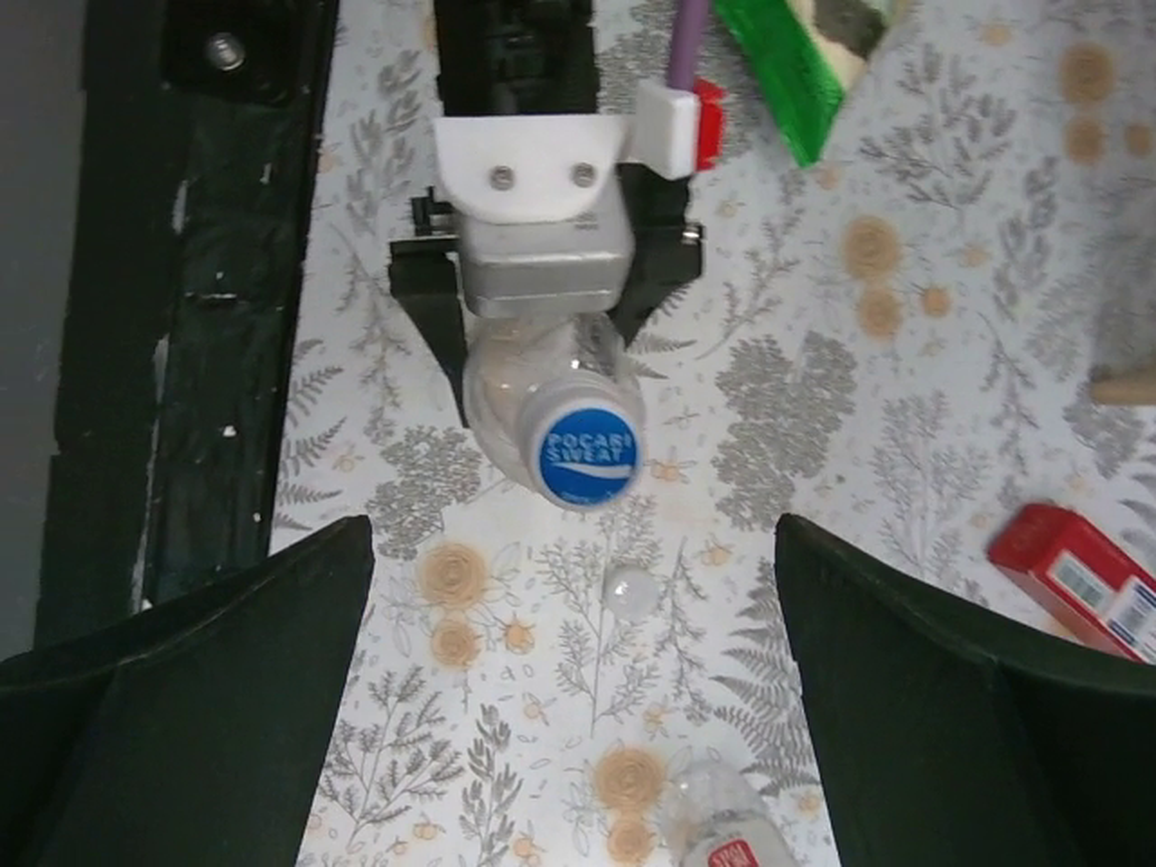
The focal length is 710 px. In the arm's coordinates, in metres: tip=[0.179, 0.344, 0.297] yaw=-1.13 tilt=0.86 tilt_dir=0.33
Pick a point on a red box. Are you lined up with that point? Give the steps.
Red box: at (1057, 559)
Where the gripper would land if lowered vertically: (561, 517)
Offset right in the picture ~ 0.318 m
Offset up in the picture ~ -0.058 m
Picture right, in the arm's axes = (cos(yaw), sin(yaw)) = (cos(-1.13), sin(-1.13)) = (0.427, -0.904)
Picture up, in the arm's axes = (-sin(yaw), cos(yaw)) = (0.904, 0.427)
Move = offset right * picture right + offset up * picture up = 0.318 * (0.427, -0.904) + (-0.058) * (0.904, 0.427) = (0.083, -0.312) m
Goal = tip + move = (0.179, 0.344) + (0.083, -0.312) = (0.262, 0.032) m
Distance to move = sqrt(0.083**2 + (-0.312)**2) = 0.323 m
Lined up (within 0.02 m)? 0.323 >= 0.02, so no
